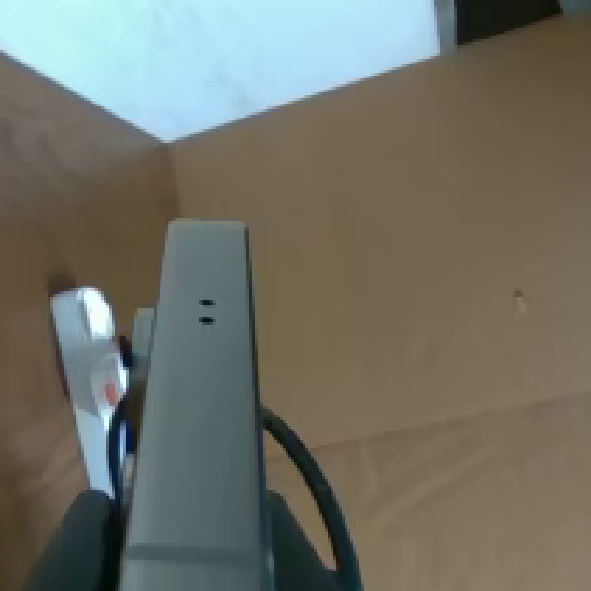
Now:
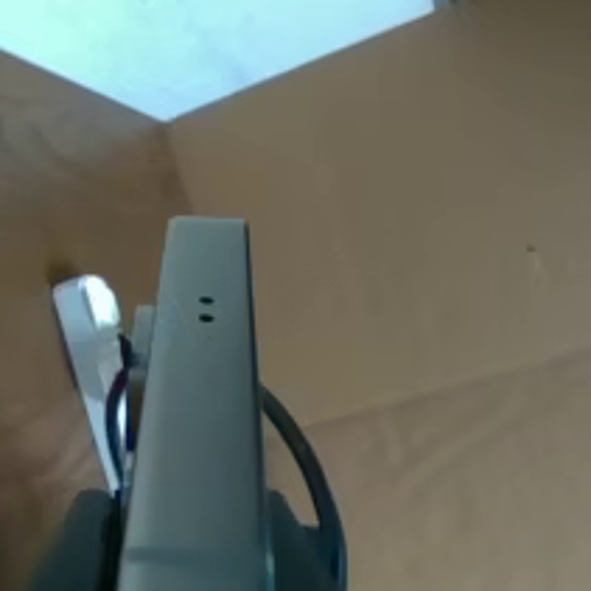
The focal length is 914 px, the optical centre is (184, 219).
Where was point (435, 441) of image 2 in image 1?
[413, 477]
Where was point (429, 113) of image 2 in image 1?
[429, 153]
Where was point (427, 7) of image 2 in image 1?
[433, 50]
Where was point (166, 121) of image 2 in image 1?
[169, 142]
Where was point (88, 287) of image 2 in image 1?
[85, 299]
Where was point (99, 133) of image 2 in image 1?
[104, 149]
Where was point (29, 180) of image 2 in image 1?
[35, 190]
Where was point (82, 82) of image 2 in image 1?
[92, 98]
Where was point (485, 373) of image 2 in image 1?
[467, 413]
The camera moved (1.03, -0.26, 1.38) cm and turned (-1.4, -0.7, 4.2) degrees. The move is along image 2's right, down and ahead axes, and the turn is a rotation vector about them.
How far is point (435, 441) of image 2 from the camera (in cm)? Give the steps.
In image 1: (413, 477)
Lens distortion: small
With the camera's turn undone = (413, 477) rotated by (1.4, 0.7, -4.2) degrees = (441, 436)
Shift in x = 441 - 435 = 6 px, too small to triangulate
Estimated depth ≈ 100.0 cm
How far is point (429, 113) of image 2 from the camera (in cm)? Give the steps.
In image 1: (429, 153)
Lens distortion: small
With the camera's turn undone = (429, 153) rotated by (1.4, 0.7, -4.2) degrees = (435, 112)
Shift in x = 435 - 429 = 6 px, too small to triangulate
Estimated depth ≈ 101.6 cm
